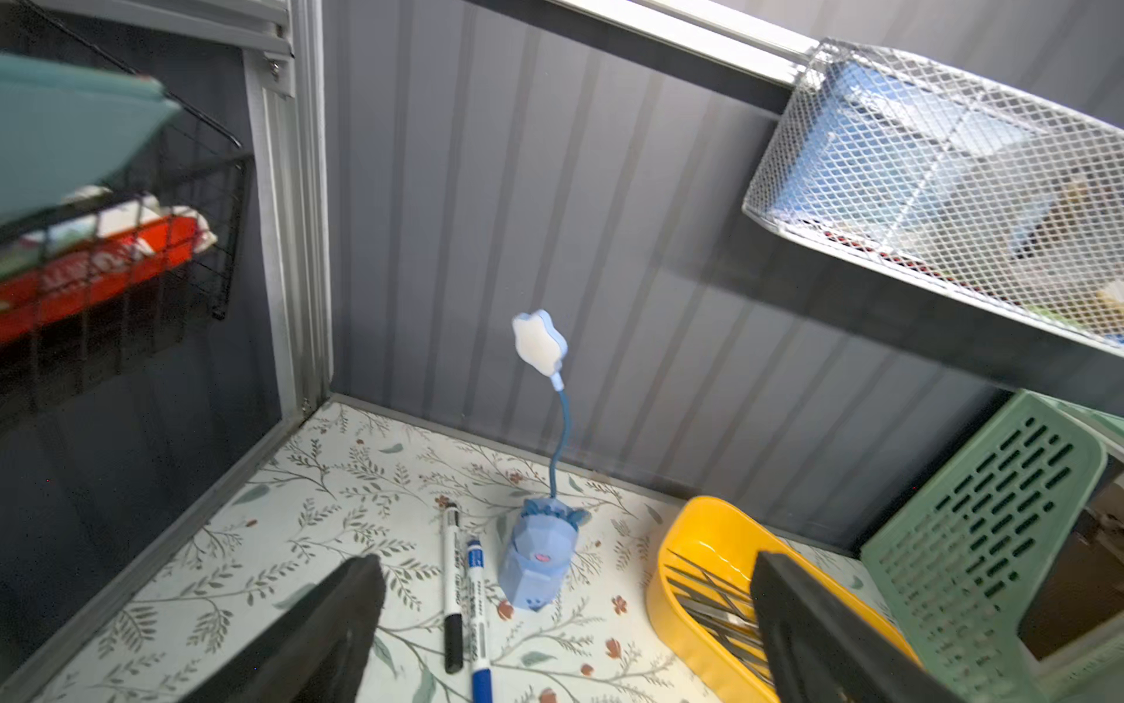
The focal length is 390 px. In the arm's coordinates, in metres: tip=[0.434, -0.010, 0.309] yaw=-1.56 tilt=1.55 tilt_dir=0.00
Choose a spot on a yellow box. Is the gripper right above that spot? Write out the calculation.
Yellow box: pixel (716, 535)
Where the gripper would land: below the picture
Gap right in the picture ~ 0.256 m
Gap up in the picture ~ 0.251 m
Picture right, in the arm's axes = (cos(yaw), sin(yaw)) = (cos(-1.56), sin(-1.56)) = (0.011, -1.000)
Picture up, in the arm's axes = (-sin(yaw), cos(yaw)) = (1.000, 0.011)
Move = gap right * picture right + gap up * picture up = 0.256 * (0.011, -1.000) + 0.251 * (1.000, 0.011) = (0.254, -0.253) m
Target = tip + move = (0.434, -0.010) + (0.254, -0.253) = (0.688, -0.263) m
Distance to move = sqrt(0.254**2 + (-0.253)**2) = 0.359 m
Lined up (within 0.02 m)? 0.359 >= 0.02, so no
